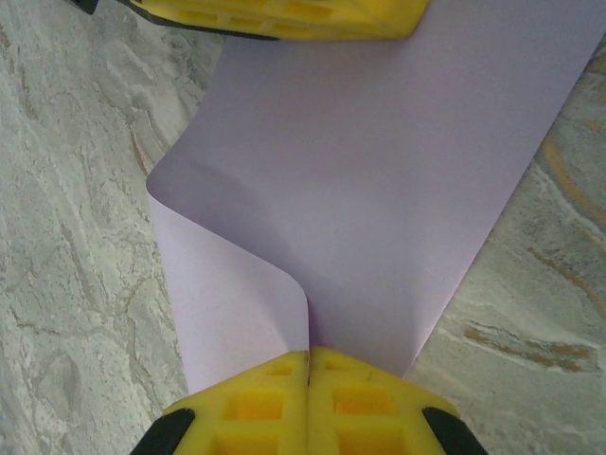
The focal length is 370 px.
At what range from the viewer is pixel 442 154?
88 mm

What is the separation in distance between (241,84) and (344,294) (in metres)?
0.073

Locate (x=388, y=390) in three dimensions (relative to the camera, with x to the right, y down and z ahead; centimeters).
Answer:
(1.6, 3.1, 7.0)

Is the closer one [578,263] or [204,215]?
[578,263]

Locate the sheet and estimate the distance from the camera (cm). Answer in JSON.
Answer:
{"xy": [379, 180], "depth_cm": 9.6}

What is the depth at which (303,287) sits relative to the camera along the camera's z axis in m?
0.106

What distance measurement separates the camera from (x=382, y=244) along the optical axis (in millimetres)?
95

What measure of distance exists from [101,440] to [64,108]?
0.145 metres

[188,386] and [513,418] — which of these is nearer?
[513,418]

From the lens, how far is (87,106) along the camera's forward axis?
16.0 centimetres

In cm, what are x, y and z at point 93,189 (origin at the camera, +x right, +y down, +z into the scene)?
(-8.9, -1.6, 15.5)

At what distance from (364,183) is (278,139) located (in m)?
0.031

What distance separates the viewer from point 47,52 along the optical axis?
7.03 inches

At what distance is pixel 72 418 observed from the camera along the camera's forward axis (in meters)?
0.157

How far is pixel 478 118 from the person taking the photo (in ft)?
0.275

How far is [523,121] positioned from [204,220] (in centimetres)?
9.7

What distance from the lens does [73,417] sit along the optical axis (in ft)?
0.514

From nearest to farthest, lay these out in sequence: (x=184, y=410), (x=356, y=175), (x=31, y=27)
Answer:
1. (x=184, y=410)
2. (x=356, y=175)
3. (x=31, y=27)
